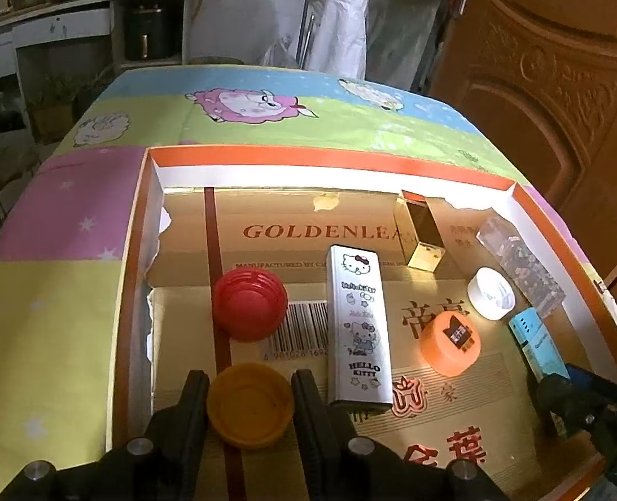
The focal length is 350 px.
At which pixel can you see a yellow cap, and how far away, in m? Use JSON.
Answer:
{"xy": [251, 408], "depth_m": 0.110}

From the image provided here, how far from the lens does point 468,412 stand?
0.139m

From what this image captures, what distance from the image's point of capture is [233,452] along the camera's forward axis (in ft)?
0.352

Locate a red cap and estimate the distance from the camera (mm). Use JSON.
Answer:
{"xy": [251, 303], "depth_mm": 138}

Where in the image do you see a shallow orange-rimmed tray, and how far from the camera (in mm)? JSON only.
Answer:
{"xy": [329, 158], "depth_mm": 220}

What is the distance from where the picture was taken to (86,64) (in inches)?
49.82

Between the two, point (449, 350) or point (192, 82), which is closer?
point (449, 350)

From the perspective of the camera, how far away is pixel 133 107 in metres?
0.305

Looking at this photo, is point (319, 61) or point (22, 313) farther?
point (319, 61)

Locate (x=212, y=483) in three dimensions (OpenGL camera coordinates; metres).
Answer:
(-0.031, -0.081, -0.097)

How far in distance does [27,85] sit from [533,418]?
199.4 centimetres

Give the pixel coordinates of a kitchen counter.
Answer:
[72, 6]

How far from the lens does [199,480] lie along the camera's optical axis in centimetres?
9.7

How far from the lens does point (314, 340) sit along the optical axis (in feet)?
0.476

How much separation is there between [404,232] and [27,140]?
1.949m

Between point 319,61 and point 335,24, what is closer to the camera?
point 335,24

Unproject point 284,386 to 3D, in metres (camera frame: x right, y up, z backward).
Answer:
(-0.008, -0.048, -0.115)

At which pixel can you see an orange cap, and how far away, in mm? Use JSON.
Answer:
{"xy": [450, 343], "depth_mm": 147}

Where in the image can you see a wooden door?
(566, 82)

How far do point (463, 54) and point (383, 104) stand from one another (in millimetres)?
691

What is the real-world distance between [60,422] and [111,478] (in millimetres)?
74

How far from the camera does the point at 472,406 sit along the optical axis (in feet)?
0.465

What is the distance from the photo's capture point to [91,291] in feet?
0.466
